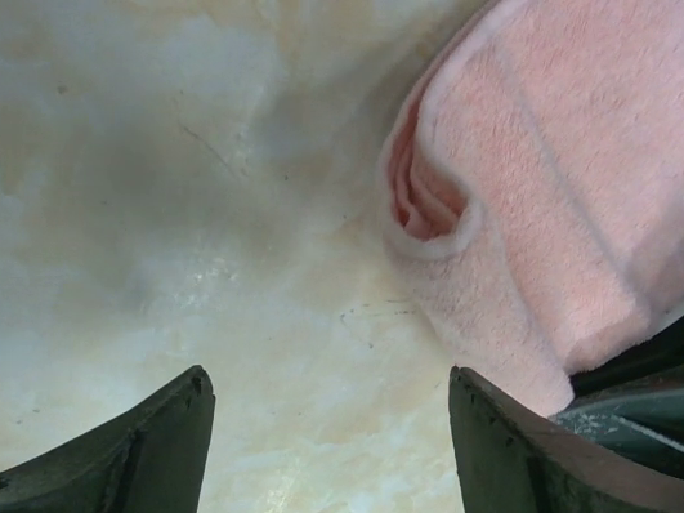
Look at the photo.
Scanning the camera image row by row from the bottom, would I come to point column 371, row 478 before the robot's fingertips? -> yes
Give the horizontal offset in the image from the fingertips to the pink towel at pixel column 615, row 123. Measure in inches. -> 4.5 in right
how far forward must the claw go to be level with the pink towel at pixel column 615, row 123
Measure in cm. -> roughly 11.8 cm
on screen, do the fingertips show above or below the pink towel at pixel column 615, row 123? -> below
